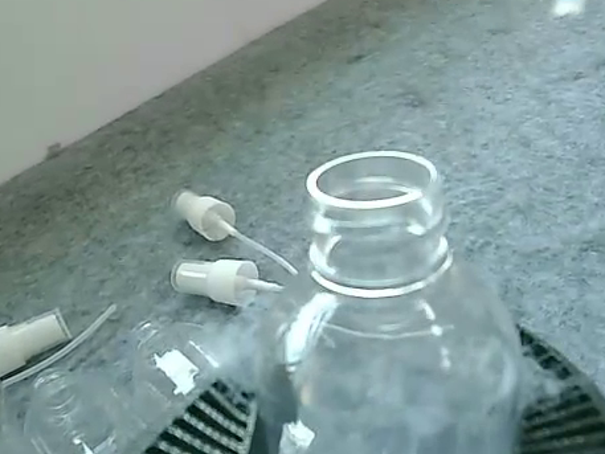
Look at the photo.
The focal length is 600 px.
In this image, the depth of the spot at pixel (281, 152) is roughly 41.0 cm.
Along the camera's viewing axis, the spot at pixel (363, 5) is 59.8 cm out.
Depth-wise, the spot at pixel (415, 140) exceeds the spot at pixel (299, 436) by 27.5 cm.
The estimated depth of the spot at pixel (464, 130) from the camera is 38.2 cm.
The distance from the camera to the spot at pixel (524, 324) comes out to 25.0 cm.
Looking through the camera, the spot at pixel (584, 301) is about 25.3 cm away.
